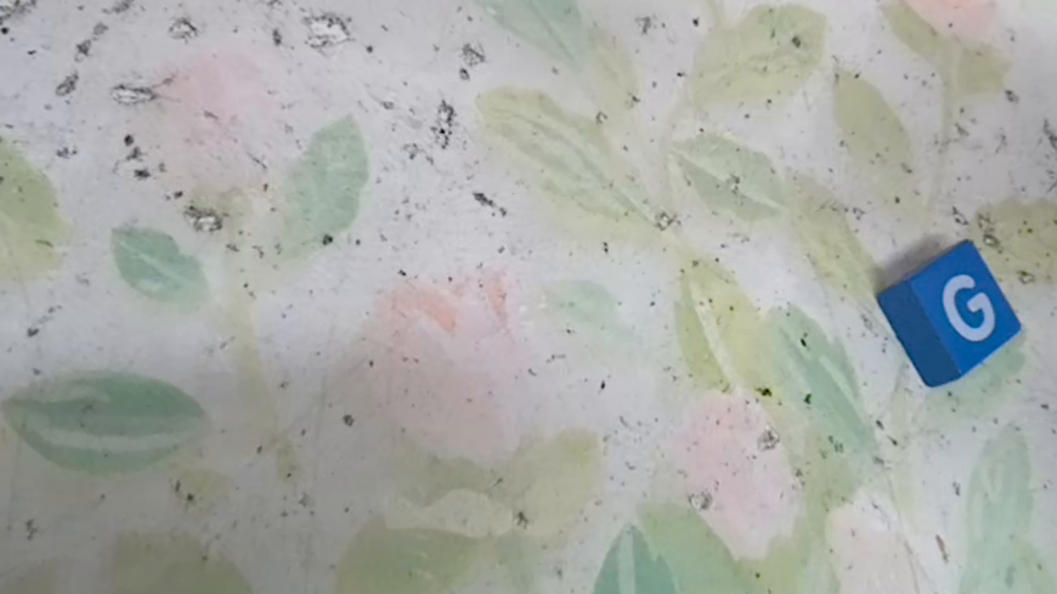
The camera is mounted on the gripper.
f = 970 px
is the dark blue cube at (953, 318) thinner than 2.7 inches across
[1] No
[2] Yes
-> [2] Yes
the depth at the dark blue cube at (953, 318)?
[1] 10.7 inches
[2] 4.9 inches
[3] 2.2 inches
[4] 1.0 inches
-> [1] 10.7 inches
